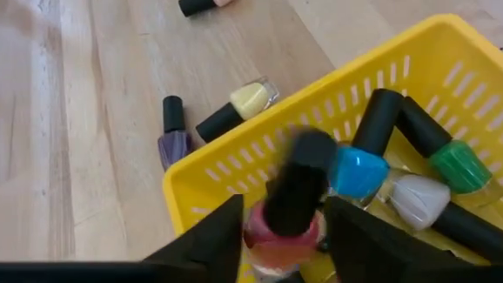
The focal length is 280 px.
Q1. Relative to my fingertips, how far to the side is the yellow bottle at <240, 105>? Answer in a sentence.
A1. Centering the tool tip on the yellow bottle at <240, 105> calls for a sideways translation of 0.021 m to the left.

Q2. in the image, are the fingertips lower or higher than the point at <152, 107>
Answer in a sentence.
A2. The fingertips are lower in the image.

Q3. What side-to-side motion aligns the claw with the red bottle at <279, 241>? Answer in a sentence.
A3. The sideways correction needed to align the end effector with the red bottle at <279, 241> is 0.003 m to the left.

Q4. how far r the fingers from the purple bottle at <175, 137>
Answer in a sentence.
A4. Measured at the fingertips, my distance to the purple bottle at <175, 137> is 0.117 m.

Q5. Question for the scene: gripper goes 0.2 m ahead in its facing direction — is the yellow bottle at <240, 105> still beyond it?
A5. No

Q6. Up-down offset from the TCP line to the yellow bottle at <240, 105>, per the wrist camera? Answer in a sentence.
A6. In the eye-in-hand camera, the up/down gap between the gripper's aim and the yellow bottle at <240, 105> is 0.021 m up.

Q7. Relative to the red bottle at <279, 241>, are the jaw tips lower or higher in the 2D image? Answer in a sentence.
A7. The jaw tips are higher in the 2D image.

